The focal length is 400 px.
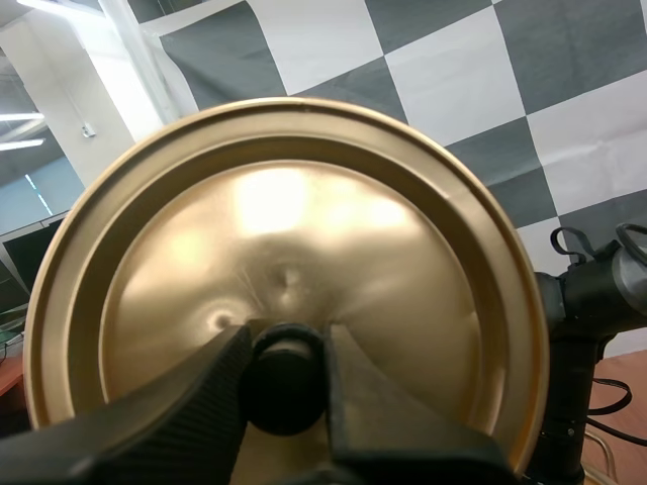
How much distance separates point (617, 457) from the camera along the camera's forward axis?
1.521 feet

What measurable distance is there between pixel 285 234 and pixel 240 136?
4.0cm

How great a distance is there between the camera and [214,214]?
0.147m

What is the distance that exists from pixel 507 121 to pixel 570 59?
10.6 cm

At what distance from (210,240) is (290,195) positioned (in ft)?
0.111

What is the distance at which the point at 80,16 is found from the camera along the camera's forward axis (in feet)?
10.856

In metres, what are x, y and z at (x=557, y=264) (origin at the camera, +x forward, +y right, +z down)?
(0.595, 0.346, 0.035)

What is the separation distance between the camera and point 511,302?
5.56 inches

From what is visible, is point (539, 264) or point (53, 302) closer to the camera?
point (53, 302)

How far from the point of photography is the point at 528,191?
58.1 centimetres

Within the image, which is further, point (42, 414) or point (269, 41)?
point (269, 41)

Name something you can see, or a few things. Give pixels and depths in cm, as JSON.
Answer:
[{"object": "lid", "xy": [303, 227], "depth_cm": 14.5}]

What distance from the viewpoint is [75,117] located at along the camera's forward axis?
3.623 meters

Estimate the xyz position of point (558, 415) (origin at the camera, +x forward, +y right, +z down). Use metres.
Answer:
(0.341, 0.200, 0.153)

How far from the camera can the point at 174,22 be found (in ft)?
1.970

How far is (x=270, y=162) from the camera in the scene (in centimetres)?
15.1

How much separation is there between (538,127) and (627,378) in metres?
0.377

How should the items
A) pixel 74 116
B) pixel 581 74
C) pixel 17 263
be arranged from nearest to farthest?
pixel 581 74 → pixel 17 263 → pixel 74 116
